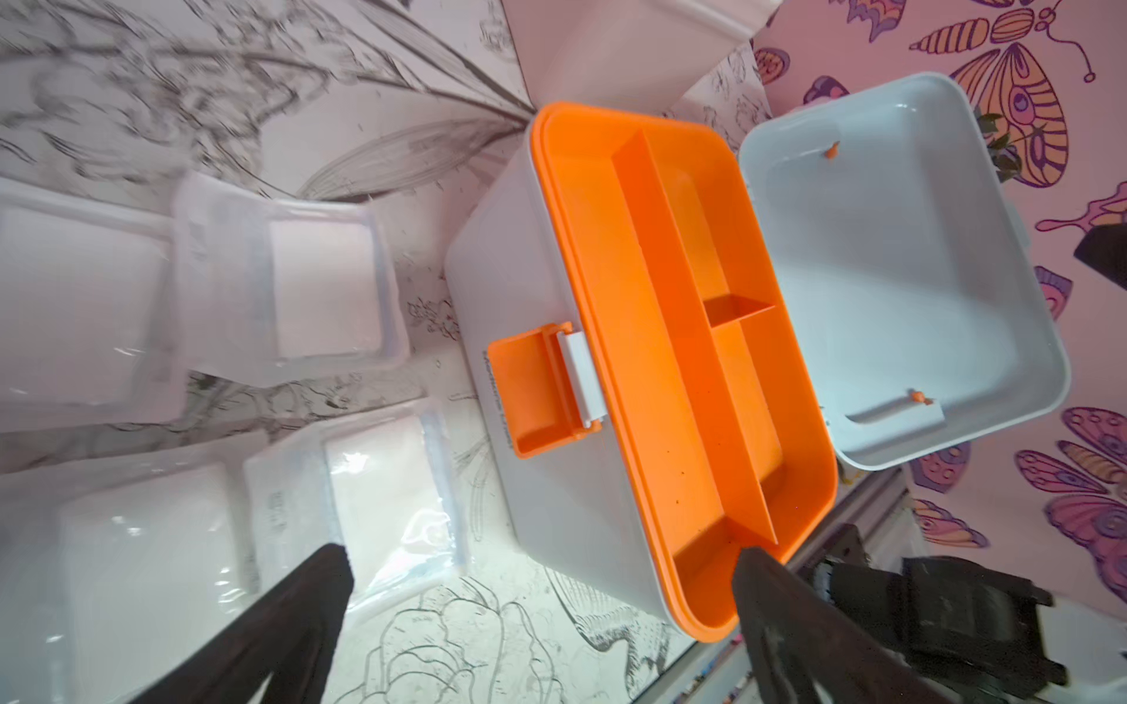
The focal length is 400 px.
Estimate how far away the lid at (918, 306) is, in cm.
24.2
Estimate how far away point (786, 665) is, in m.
0.080
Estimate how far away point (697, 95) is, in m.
0.517
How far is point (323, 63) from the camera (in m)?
0.258
